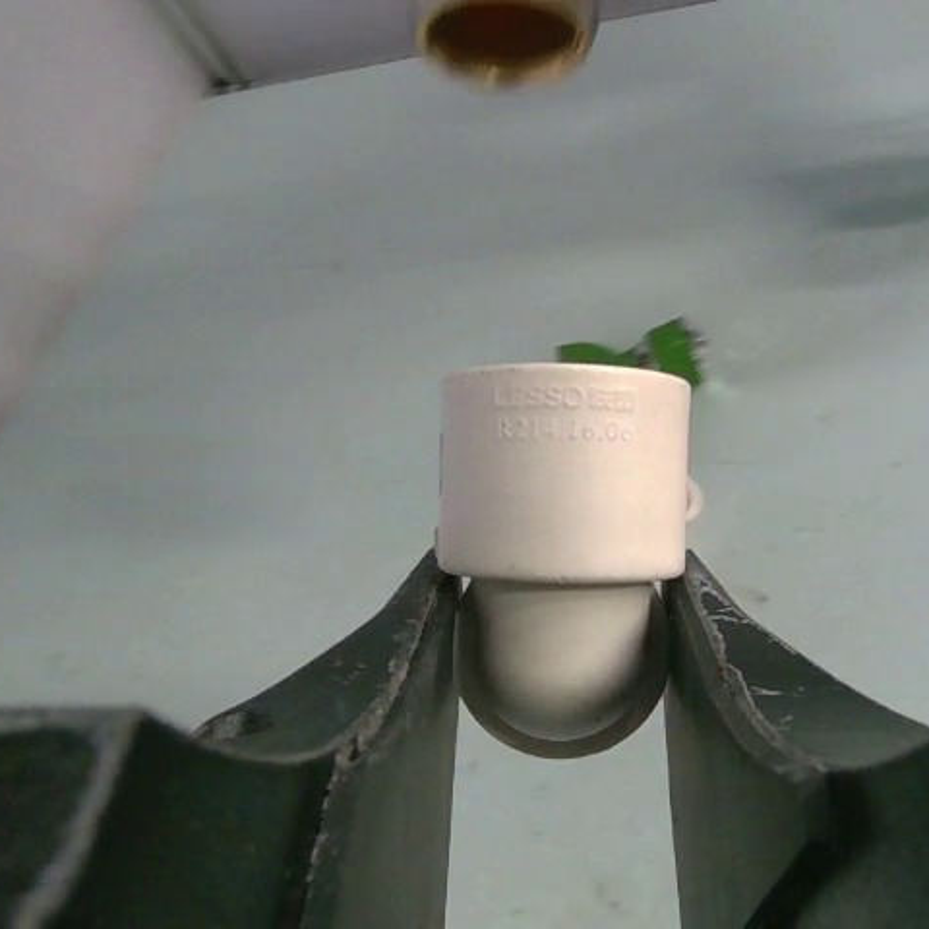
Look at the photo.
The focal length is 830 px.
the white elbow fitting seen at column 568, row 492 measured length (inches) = 2.2
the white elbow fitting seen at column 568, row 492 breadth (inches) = 1.4
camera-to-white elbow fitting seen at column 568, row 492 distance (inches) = 4.3
